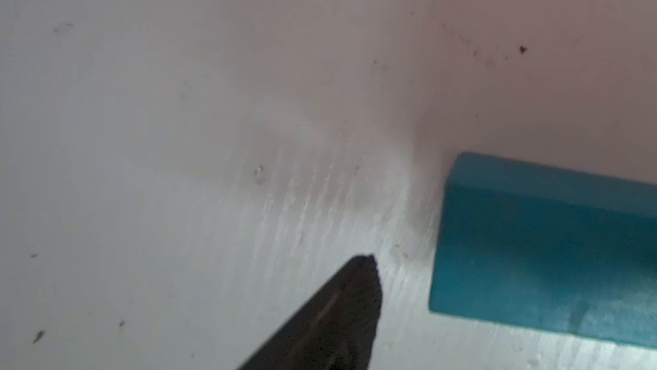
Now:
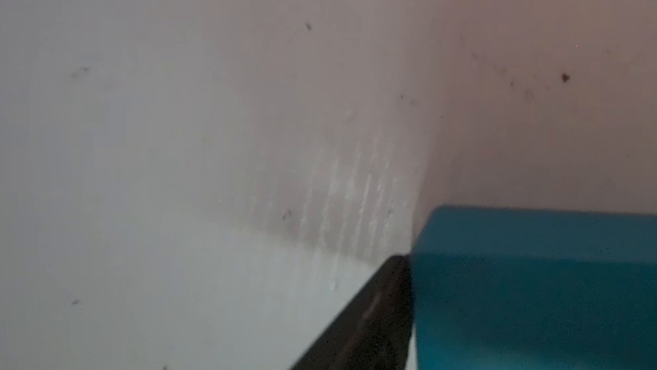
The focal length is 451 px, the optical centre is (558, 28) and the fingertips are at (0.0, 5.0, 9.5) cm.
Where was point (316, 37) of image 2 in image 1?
[298, 6]
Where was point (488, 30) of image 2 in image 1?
[456, 6]
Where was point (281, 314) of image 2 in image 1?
[245, 269]
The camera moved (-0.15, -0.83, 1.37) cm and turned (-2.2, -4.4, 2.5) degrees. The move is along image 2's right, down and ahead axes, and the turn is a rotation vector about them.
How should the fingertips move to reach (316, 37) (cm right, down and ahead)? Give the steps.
Match in image 1: (298, 6)
Lens distortion: small
Corrected for the turn = (298, 6) rotated by (2.2, 4.4, -2.5) degrees = (341, 0)
Shift in y = 0 - 37 = -37 px
Pixels from centre = 0 - 28 = -28 px
Depth = (focal length * move down - pixels from centre * move ahead) / shift = (451 * (-0.83) - (-28) * 1.37) / (-37) = (-374.33 - (-38.36)) / (-37) = -335.97 / (-37) = 9.1 cm
Right of the camera = (x - centre x) * depth / focal length = (316 - 558) * 9.1 / 451 = -4.9 cm
Down from the camera = (y - centre y) * depth / focal length = (37 - 28) * 9.1 / 451 = 0.2 cm
From the fingertips = (right, down, depth) - fingertips = (-4.9, 0.2, 9.1) - (0.0, 5.0, 9.5) = (-4.9, -4.8, -0.4) cm
If I closed now, would that point be between the fingertips? no
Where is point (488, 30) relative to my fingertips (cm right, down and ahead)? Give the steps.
Match in image 1: (456, 6)
Lens distortion: small
Corrected for the turn = (456, 6) rotated by (2.2, 4.4, -2.5) degrees = (490, -7)
Shift in y = -7 - 30 = -37 px
Pixels from centre = -7 - 28 = -35 px
Depth = (focal length * move down - pixels from centre * move ahead) / shift = (451 * (-0.83) - (-35) * 1.37) / (-37) = (-374.33 - (-47.95)) / (-37) = -326.38 / (-37) = 8.8 cm
Right of the camera = (x - centre x) * depth / focal length = (488 - 558) * 8.8 / 451 = -1.4 cm
Down from the camera = (y - centre y) * depth / focal length = (30 - 28) * 8.8 / 451 = 0.0 cm
From the fingertips = (right, down, depth) - fingertips = (-1.4, 0.0, 8.8) - (0.0, 5.0, 9.5) = (-1.4, -5.0, -0.7) cm
If I closed now, would that point be between the fingertips? no
